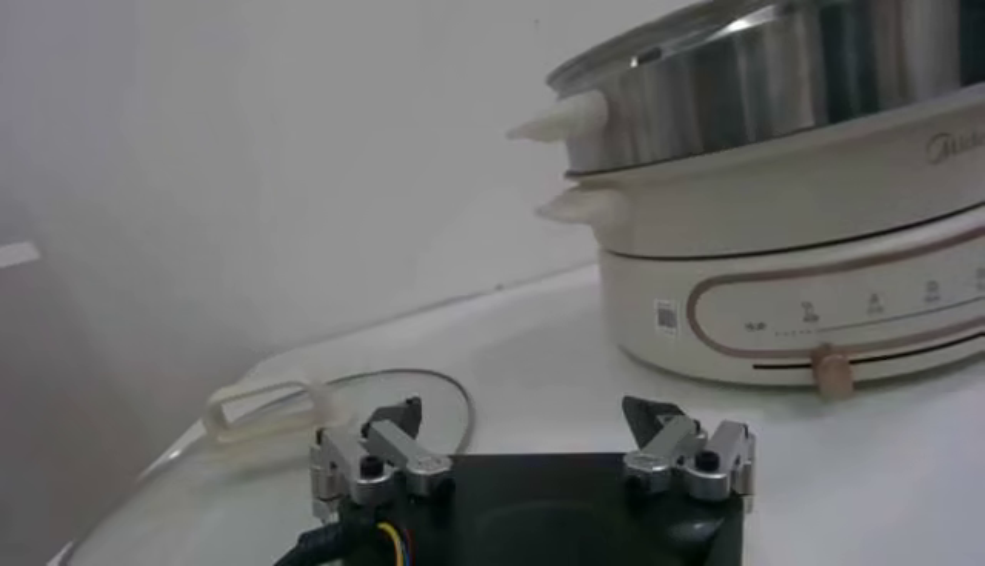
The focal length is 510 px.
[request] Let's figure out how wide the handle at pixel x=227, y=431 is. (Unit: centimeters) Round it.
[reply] 4
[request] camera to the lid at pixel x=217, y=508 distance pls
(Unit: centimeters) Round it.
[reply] 35
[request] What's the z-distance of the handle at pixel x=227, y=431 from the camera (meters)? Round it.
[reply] 0.39
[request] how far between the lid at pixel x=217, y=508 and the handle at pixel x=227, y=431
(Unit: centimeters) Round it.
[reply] 6
